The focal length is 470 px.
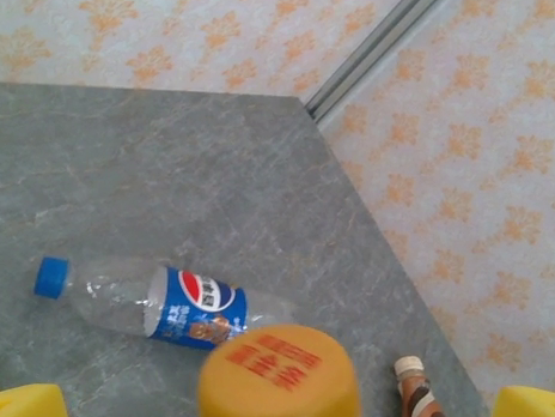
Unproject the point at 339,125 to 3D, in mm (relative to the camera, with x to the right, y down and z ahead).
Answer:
(106, -142, 820)

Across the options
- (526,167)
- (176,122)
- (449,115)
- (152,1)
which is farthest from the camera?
(449,115)

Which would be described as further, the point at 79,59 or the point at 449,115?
the point at 449,115

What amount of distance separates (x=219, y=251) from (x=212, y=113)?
213 millimetres

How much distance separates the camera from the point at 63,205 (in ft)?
1.401

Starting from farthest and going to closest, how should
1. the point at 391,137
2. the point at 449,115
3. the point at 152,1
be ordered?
the point at 391,137 → the point at 449,115 → the point at 152,1

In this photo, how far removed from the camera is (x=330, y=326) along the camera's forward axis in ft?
1.783

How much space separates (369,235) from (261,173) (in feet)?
0.626

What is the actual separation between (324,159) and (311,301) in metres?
0.263

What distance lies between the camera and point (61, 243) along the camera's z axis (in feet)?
1.327

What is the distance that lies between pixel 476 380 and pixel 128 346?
54.7 cm

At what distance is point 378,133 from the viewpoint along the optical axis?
77.0cm

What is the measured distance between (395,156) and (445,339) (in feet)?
0.948

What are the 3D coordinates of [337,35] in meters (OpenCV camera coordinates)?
(0.087, -0.249, 0.691)

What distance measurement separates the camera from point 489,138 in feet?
2.143

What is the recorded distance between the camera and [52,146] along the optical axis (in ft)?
1.490

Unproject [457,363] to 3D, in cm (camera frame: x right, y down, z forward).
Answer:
(25.3, 21.8, 65.1)

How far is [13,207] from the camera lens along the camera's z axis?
0.397m

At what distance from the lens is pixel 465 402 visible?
0.616 metres

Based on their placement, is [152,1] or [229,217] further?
[229,217]

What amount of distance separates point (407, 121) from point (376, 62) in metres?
0.103

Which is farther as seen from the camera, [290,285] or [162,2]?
[290,285]

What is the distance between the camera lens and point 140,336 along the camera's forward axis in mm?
400
